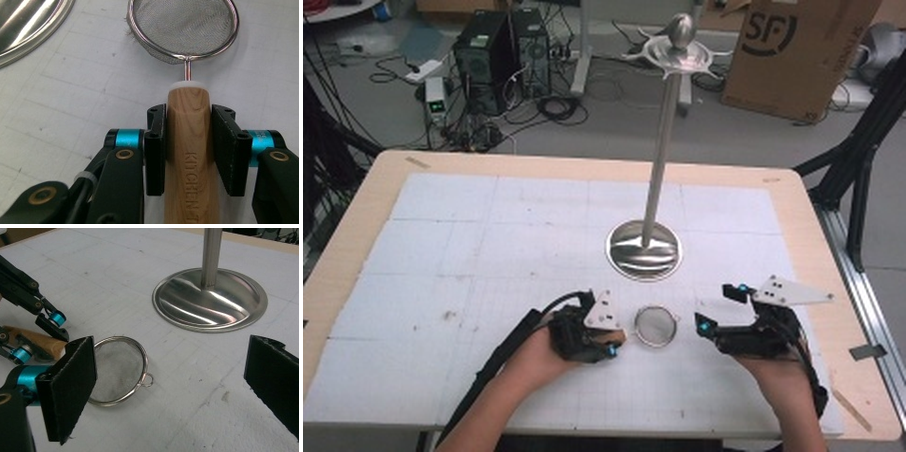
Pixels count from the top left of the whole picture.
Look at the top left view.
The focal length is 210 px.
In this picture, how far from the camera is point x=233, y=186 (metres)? Close to 0.070 m.
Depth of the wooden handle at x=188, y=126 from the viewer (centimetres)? Looks like 8.3 cm.
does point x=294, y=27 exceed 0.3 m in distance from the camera no
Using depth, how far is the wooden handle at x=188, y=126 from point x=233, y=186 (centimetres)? Straight line: 2.8 cm.
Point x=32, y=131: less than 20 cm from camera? yes
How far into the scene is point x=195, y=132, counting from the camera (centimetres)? The depth is 8.2 cm.
